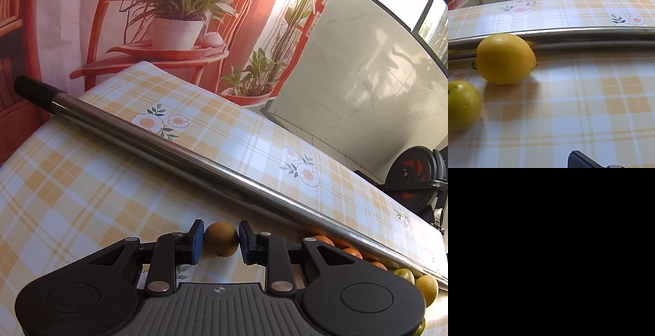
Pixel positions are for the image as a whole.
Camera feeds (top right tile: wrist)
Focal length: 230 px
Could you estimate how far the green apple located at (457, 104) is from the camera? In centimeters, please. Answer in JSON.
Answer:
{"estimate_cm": 18.6}
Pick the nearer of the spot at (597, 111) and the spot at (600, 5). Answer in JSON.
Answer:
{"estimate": "spot at (597, 111)"}
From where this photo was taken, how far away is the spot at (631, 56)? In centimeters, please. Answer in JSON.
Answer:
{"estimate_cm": 27.5}
